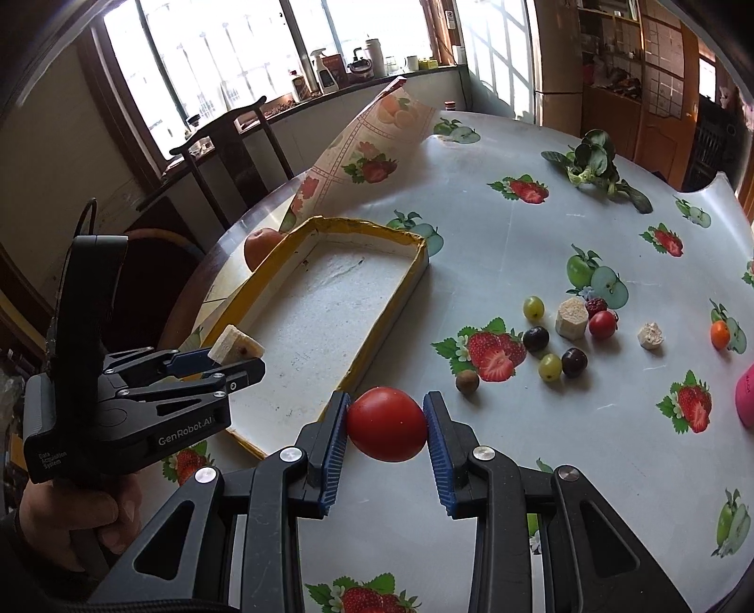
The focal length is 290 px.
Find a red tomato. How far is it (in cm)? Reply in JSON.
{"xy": [387, 423], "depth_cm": 10.1}
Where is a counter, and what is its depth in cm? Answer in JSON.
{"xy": [495, 226], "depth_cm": 35.2}
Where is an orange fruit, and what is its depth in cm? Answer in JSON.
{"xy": [262, 245], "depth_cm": 38.5}
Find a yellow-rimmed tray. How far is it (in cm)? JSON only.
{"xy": [377, 325], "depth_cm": 27.5}
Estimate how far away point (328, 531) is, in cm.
20.1
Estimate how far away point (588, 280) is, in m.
0.287
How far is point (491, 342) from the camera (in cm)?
28.2
